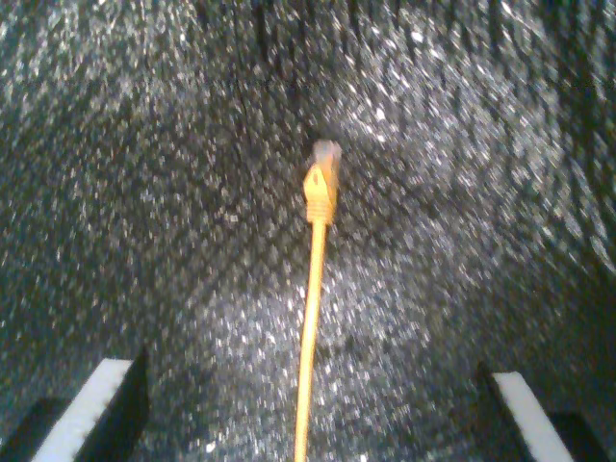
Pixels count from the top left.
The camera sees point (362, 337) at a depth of 0.29 m.
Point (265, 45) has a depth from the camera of 0.27 m.
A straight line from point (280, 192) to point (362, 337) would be 0.08 m long.
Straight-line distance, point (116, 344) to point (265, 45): 0.16 m.
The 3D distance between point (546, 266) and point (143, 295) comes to 0.20 m.
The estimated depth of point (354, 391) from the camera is 0.29 m.
